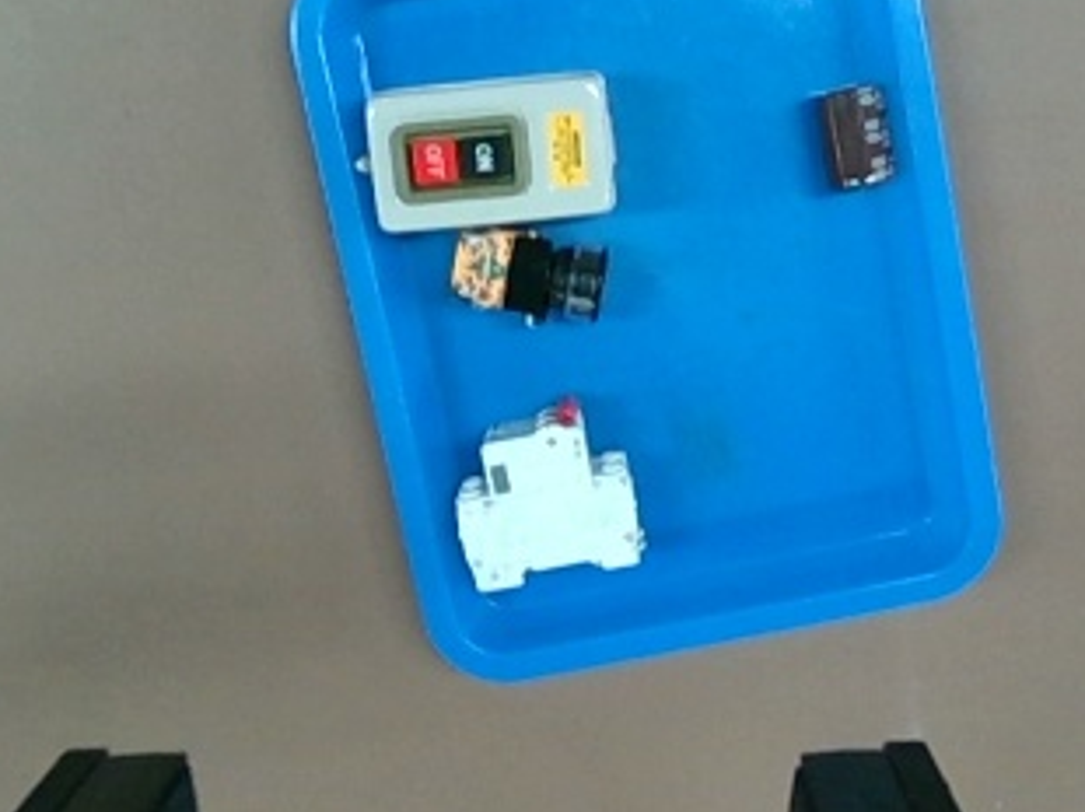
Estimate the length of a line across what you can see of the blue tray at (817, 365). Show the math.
True span: about 26.5 cm
Opposite edges: (356, 330), (956, 210)
Span in the image = sqrt((956 - 356)^2 + (330 - 210)^2) = 612 px
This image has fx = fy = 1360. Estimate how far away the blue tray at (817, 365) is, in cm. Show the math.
Depth = focal length * true span / span in the image = 1360 * 26.5 / 612 = 58.9 cm
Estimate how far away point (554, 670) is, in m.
0.62
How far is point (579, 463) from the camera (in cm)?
59.6
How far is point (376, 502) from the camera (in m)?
0.63
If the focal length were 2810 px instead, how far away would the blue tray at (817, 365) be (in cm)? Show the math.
Depth = focal length * true span / span in the image = 2810 * 26.5 / 612 = 121.7 cm
